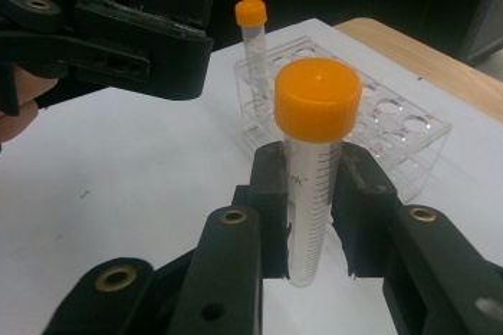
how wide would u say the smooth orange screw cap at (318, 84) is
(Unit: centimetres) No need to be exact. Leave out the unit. 2
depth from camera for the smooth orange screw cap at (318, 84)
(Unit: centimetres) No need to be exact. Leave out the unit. 7
